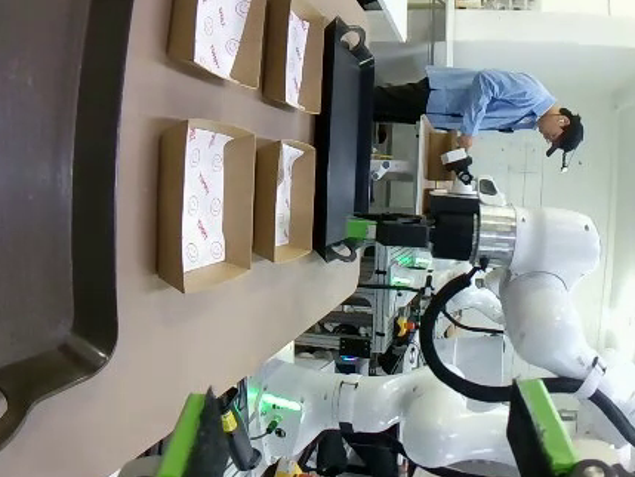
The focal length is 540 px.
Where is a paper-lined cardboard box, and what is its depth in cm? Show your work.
Position in the image: (233, 165)
Edges: (202, 290), (209, 120)
Span in the image = √((209 - 202)² + (290 - 120)²) = 170 px
True span ≈ 15.9 cm
Depth = focal length × true span / span in the image = 540 × 15.9 / 170 = 50.5 cm
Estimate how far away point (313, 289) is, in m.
0.870
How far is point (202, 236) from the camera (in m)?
0.501
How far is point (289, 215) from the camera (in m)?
0.738
